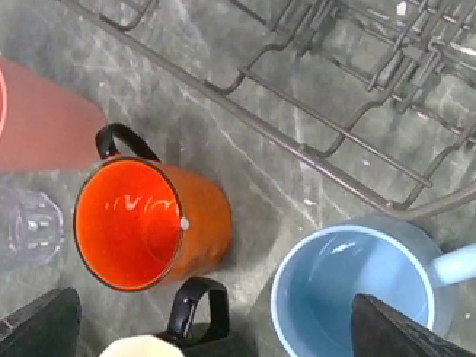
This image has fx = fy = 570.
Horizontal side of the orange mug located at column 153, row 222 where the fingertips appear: right
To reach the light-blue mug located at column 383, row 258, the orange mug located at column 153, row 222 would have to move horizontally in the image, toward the right.
